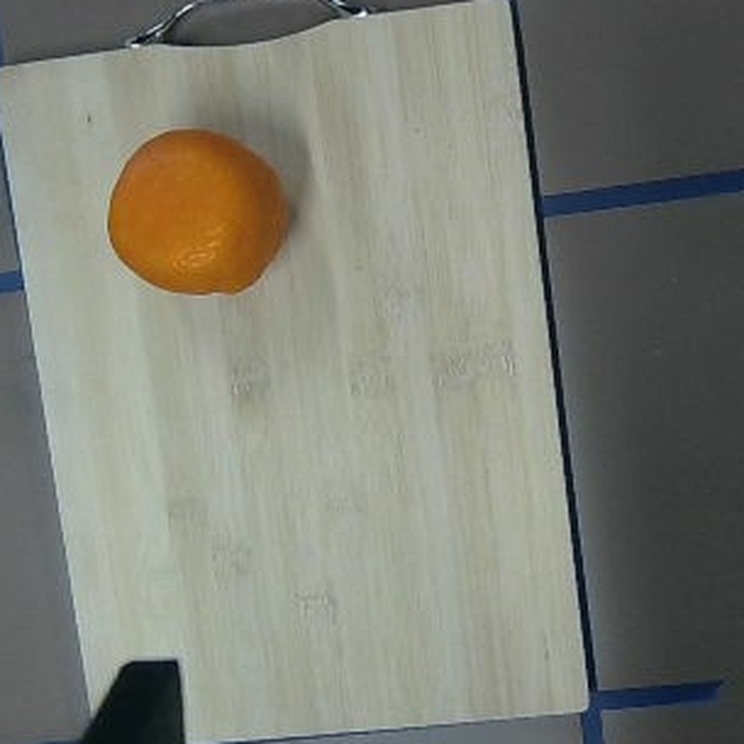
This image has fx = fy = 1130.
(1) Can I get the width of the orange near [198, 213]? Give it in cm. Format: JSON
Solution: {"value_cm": 7.1}
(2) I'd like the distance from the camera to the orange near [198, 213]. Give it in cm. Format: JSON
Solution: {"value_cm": 45.6}
